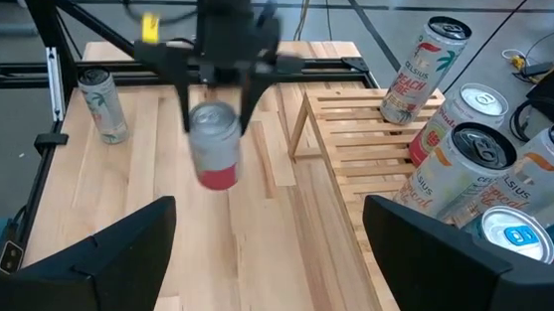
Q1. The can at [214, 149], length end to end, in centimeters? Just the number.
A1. 11.8

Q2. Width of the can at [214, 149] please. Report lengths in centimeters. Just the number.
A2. 6.1

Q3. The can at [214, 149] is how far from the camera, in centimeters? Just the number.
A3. 37.4

